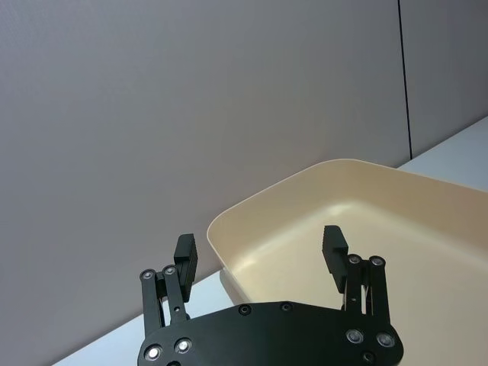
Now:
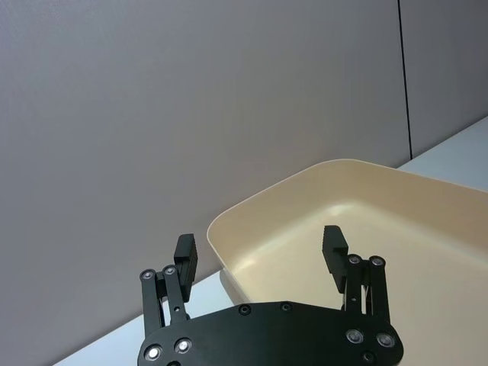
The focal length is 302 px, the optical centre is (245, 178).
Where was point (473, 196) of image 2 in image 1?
[473, 196]
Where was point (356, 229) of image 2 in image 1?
[356, 229]
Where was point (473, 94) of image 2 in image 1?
[473, 95]
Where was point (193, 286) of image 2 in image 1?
[193, 286]
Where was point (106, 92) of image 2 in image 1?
[106, 91]
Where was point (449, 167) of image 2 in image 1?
[449, 167]
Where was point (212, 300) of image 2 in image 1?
[212, 299]
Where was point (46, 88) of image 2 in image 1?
[46, 87]
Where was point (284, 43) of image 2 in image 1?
[284, 43]
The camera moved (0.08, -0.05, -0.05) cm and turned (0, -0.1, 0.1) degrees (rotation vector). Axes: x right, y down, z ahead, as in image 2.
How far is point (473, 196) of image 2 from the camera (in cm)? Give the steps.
Same point in image 1: (473, 196)
Lens distortion: small
Without the rotation = (473, 196) rotated by (0, 0.1, -0.1) degrees = (474, 196)
Disparity in x = 474 − 473 = 1 px, too small to triangulate
Depth ≈ 31.0 cm
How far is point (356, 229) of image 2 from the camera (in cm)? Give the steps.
Same point in image 1: (356, 229)
Lens distortion: small
Without the rotation = (356, 229) rotated by (0, 0.1, -0.1) degrees = (357, 229)
Disparity in x = 357 − 356 = 1 px, too small to triangulate
Depth ≈ 42.1 cm
